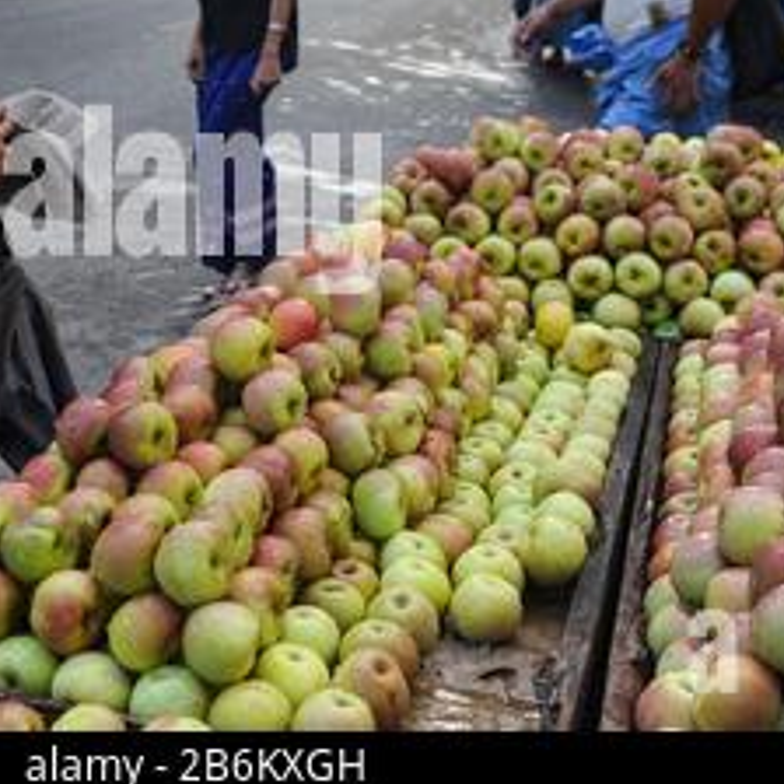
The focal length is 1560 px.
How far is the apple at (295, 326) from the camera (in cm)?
282.4
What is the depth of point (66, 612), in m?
2.146
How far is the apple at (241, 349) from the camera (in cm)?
265.6
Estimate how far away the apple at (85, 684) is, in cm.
210.0
